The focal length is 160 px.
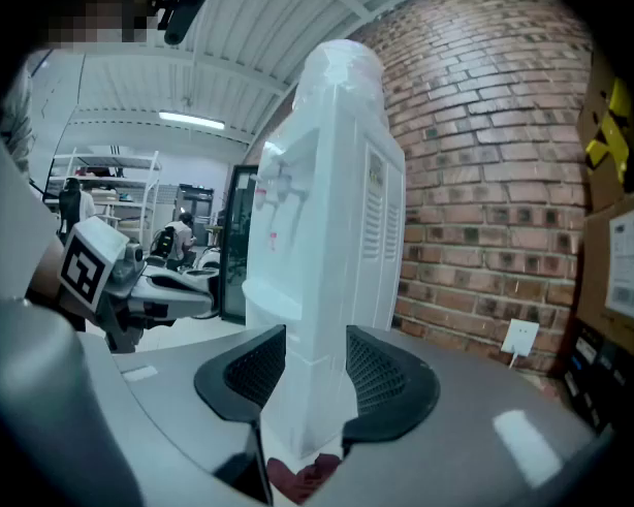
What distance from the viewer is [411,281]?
1.505ft

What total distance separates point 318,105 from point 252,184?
83.6 centimetres

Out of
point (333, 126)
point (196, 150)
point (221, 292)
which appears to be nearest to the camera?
point (333, 126)

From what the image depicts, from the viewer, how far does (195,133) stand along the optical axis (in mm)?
2387

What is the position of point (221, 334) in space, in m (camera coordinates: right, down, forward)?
(-0.559, 0.477, 0.773)

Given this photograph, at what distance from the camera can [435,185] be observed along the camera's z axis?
39.5cm

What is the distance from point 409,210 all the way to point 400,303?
316 millimetres

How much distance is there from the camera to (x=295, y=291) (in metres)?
0.27

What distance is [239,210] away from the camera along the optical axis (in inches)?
35.38

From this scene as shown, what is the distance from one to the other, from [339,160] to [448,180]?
0.42m

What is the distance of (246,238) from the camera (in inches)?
35.94

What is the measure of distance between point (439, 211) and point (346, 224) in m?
0.39

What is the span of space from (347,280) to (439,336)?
415mm

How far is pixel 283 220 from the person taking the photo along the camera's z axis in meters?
0.33

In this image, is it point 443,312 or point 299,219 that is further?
point 443,312

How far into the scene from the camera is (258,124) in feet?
8.27

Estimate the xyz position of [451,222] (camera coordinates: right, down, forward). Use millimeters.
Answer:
(391, -88, 364)

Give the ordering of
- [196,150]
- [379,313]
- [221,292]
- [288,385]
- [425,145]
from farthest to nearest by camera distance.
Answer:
[196,150], [221,292], [425,145], [379,313], [288,385]

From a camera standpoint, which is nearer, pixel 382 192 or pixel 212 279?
pixel 382 192

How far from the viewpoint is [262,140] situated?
200.1 cm

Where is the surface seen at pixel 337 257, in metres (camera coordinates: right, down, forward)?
(0.026, 0.005, 0.203)

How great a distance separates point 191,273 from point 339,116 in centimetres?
123.7

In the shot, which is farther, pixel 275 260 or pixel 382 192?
pixel 275 260
